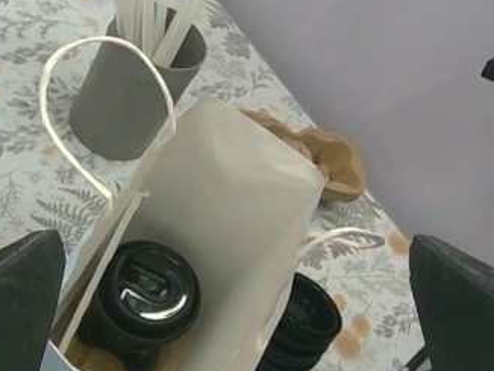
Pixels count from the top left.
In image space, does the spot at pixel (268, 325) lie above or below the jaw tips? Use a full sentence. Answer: The spot at pixel (268, 325) appears below the jaw tips in the frame.
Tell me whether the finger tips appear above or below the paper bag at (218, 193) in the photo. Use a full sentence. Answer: In the photo, the finger tips are below the paper bag at (218, 193).
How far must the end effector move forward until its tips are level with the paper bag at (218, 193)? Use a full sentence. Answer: The remaining forward travel before the fingers are even with the paper bag at (218, 193) is 206mm.
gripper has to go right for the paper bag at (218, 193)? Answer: No
